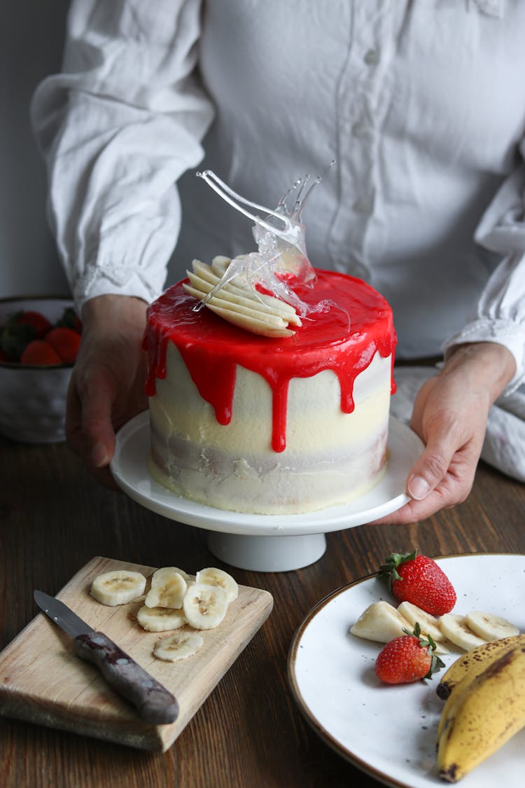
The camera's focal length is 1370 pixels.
<question>Is the point at (61, 337) farther from the camera than the white cake stand, or is it the other way around?</question>
<answer>the point at (61, 337)</answer>
<question>What's the range from the camera to the shirt cuff near (113, 286) in millimeters? No need to be exact.</question>
<answer>about 1171 mm</answer>
<question>ok so the point at (192, 400) and the point at (503, 52), which one is further away from the camera in this shot</question>
<answer>the point at (503, 52)</answer>
<question>Which of the strawberry near (418, 582) and the point at (351, 113) is at the front, depth-wise?</question>
<answer>the strawberry near (418, 582)</answer>
<question>What's the z-distance of the kitchen knife from the camera in millimeters? No need to be exact.</question>
<answer>about 856 mm</answer>
